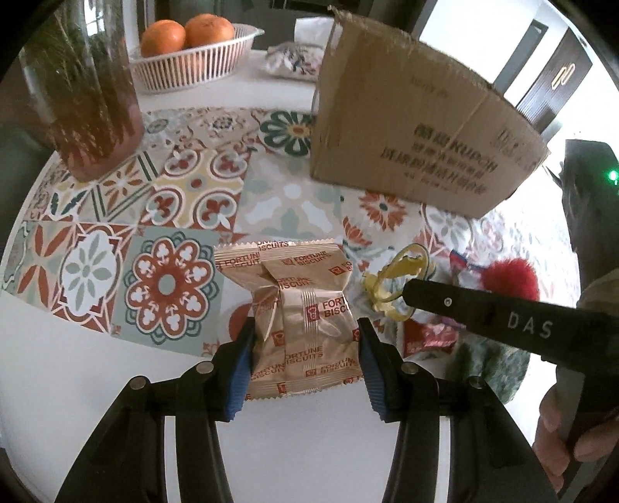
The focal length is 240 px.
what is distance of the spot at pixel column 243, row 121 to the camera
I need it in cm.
24.5 cm
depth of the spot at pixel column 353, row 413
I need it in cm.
14.8 cm
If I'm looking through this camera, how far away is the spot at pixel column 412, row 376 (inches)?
2.7 in
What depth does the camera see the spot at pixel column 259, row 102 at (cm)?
26.7 cm
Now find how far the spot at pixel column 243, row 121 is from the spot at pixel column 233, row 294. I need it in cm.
21.1 cm
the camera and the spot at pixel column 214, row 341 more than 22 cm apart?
nope
